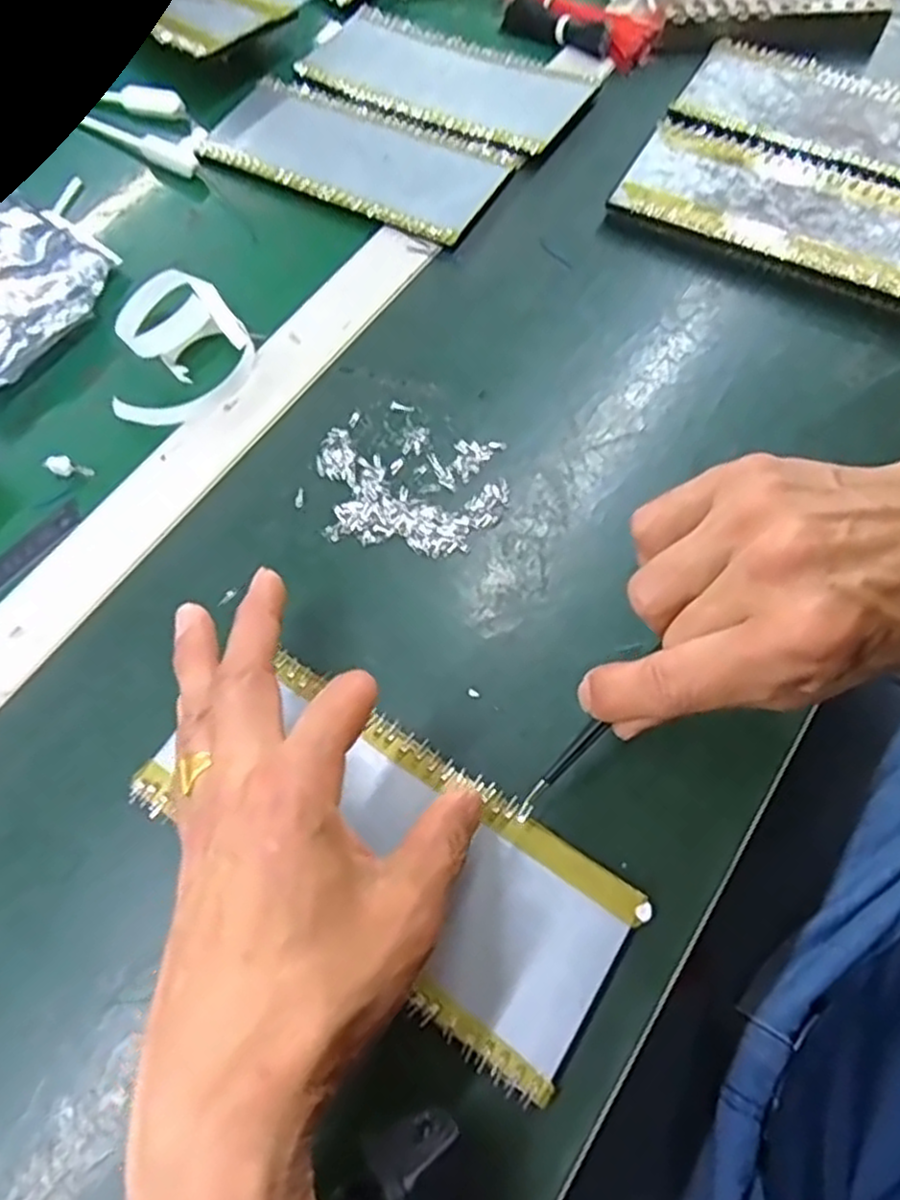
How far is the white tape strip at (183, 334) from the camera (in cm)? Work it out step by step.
Opposite edges: (175, 268), (175, 426)
True size ≈ 8.6 cm
Size in the image = 426 − 268 = 158 px
Focal length ≈ 730 px
Distance from the camera = focal length × true size / size in the image = 730 × 8.6 / 158 = 39.7 cm
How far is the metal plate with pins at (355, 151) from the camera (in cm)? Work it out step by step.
Opposite edges: (228, 114), (484, 206)
True size ≈ 17.5 cm
Size in the image = √((484 − 228)² + (206 − 114)²) = 272 px
Distance from the camera = focal length × true size / size in the image = 730 × 17.5 / 272 = 47.0 cm
